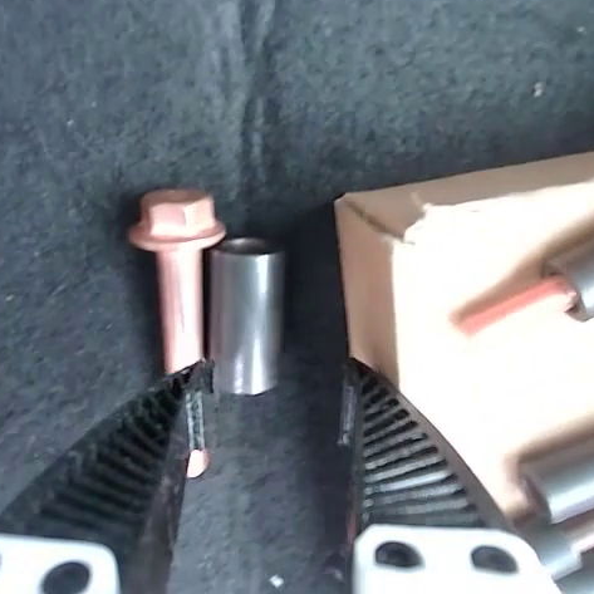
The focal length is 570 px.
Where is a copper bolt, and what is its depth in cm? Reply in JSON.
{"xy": [178, 226], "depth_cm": 14.0}
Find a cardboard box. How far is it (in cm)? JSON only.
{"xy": [559, 389], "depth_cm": 18.3}
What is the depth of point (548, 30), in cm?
15.5
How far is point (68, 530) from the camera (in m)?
0.082
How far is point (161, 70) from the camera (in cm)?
13.3
